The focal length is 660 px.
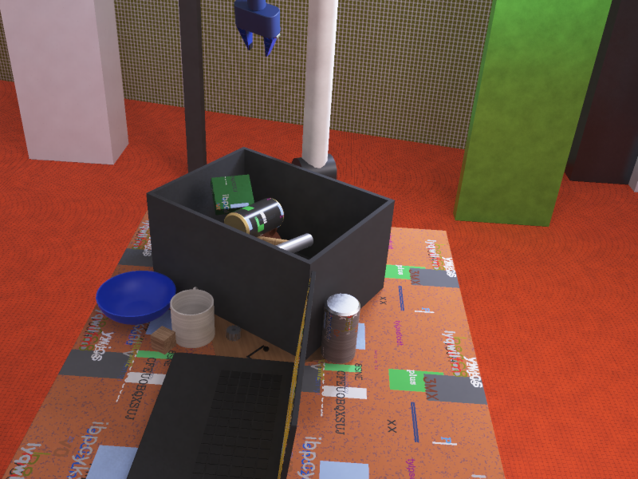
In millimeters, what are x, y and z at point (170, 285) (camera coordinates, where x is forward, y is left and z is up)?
(1354, 307, -95)

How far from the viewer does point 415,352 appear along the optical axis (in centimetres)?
127.7

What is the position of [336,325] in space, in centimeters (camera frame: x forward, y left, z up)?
(118.2, -3.2, -15.5)

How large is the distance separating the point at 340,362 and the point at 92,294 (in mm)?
1687

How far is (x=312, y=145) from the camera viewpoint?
145.8 cm

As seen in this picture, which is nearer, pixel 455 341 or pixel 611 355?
pixel 455 341

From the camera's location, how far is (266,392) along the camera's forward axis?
45.16 inches

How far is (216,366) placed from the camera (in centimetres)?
119.8

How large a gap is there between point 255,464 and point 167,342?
321 millimetres

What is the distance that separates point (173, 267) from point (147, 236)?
25.9 centimetres

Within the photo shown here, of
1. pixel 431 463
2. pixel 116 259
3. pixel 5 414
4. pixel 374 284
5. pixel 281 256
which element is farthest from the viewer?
pixel 116 259

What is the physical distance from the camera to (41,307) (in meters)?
2.537

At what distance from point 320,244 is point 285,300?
12.64 inches

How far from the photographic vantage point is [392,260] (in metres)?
1.550

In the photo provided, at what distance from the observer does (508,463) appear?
6.637ft

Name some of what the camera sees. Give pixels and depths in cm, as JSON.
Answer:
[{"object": "gear", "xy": [234, 333], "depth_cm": 126.7}, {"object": "can", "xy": [340, 328], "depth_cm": 118.5}, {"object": "box", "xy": [231, 193], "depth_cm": 137.3}, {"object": "bowl", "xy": [135, 297], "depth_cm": 136.8}]

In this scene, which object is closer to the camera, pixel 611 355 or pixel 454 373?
pixel 454 373

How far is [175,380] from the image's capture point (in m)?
1.161
